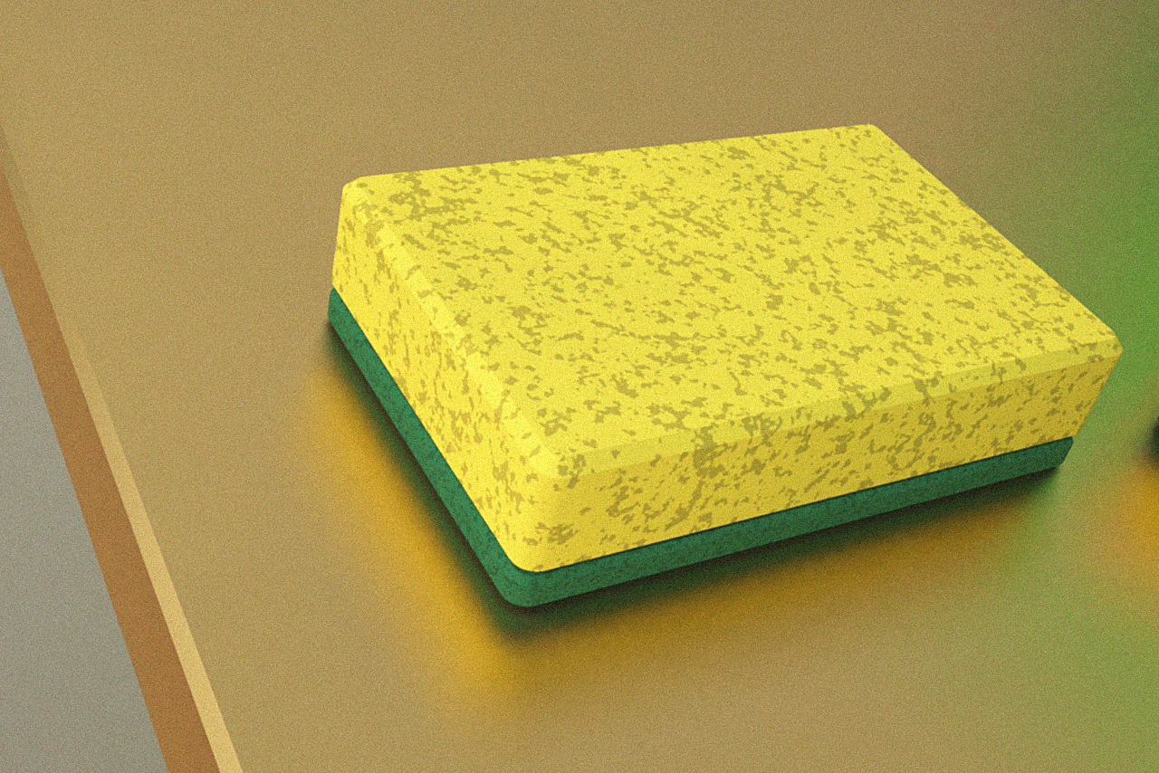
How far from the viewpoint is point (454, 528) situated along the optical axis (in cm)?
22.1

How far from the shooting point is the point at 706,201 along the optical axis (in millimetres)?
254

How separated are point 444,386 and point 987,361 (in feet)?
0.274

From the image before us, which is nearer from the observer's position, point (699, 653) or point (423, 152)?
point (699, 653)

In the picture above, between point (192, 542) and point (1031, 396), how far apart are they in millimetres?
130

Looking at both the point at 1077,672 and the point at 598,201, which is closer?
the point at 1077,672

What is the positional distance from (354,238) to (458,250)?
0.062 feet

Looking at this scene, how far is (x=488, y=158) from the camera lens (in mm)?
304

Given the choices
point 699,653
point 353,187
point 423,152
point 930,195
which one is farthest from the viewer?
point 423,152

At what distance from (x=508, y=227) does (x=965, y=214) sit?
0.086 metres

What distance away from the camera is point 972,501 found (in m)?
0.251

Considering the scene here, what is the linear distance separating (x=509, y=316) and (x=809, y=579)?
2.36 inches

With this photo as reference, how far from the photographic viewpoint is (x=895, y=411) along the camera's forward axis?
0.225 metres

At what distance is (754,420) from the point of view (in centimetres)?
21.1

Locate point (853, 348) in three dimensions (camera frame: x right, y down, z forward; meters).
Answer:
(0.041, -0.006, 0.229)

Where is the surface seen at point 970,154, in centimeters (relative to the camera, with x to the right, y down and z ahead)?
(8.9, -5.3, 34.9)

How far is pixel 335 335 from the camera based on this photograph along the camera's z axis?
251mm

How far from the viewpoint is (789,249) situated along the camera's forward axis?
248 millimetres

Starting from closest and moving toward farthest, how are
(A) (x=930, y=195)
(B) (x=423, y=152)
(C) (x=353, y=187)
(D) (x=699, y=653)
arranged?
(D) (x=699, y=653) < (C) (x=353, y=187) < (A) (x=930, y=195) < (B) (x=423, y=152)

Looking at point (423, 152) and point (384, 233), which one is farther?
point (423, 152)

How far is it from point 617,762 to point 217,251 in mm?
119

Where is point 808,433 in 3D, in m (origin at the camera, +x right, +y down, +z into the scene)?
(0.032, 0.007, 0.217)

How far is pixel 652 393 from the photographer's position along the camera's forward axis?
211 millimetres
